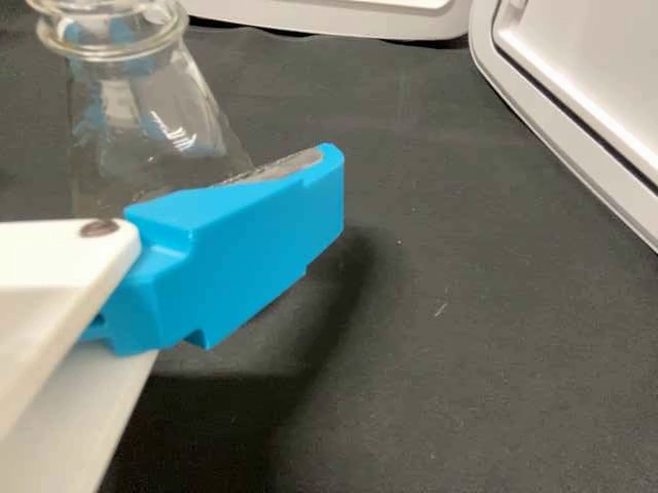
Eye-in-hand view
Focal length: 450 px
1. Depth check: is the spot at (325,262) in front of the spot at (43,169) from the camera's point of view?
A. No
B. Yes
B. Yes
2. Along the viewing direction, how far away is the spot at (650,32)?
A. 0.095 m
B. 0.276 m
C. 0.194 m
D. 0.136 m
C. 0.194 m
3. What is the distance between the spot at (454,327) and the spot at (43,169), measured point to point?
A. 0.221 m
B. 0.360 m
A. 0.221 m
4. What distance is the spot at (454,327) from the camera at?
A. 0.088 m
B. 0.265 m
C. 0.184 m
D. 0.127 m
C. 0.184 m
